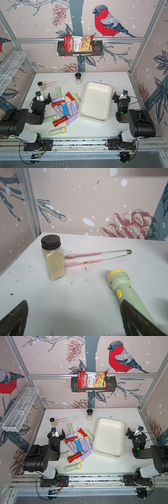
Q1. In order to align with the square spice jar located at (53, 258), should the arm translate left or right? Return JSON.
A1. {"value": "left"}

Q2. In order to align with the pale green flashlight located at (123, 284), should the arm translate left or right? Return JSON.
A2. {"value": "right"}

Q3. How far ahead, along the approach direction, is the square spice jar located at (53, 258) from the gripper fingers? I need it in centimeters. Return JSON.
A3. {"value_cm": 11.8}

